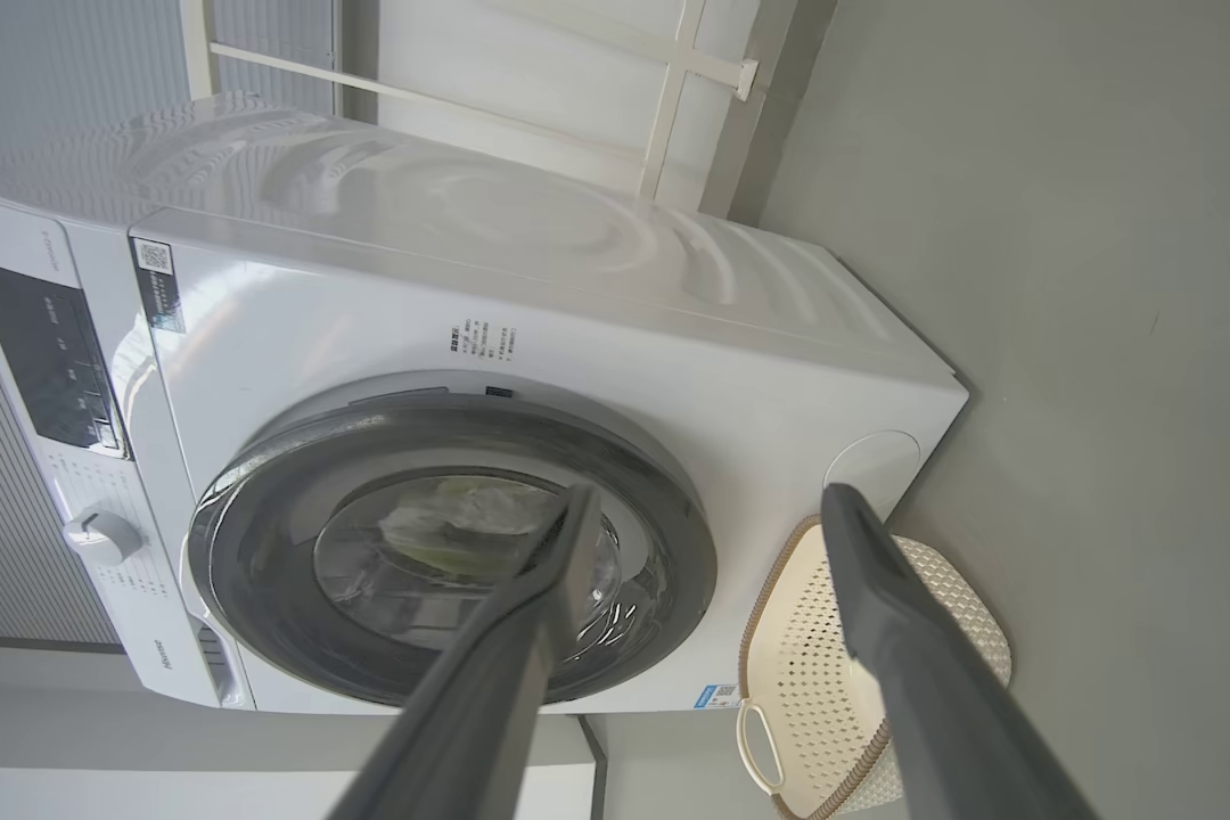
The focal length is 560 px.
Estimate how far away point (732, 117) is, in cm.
109.7
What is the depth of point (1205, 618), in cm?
33.4
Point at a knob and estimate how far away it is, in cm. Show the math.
Position in the image: (100, 534)
Opposite edges: (83, 513), (123, 562)
Apparent size = √((123 − 83)² + (562 − 513)²) = 63 px
Actual size ≈ 5.2 cm
Depth = focal length × actual size / apparent size = 560 × 5.2 / 63 = 46.2 cm
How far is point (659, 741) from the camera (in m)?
1.308
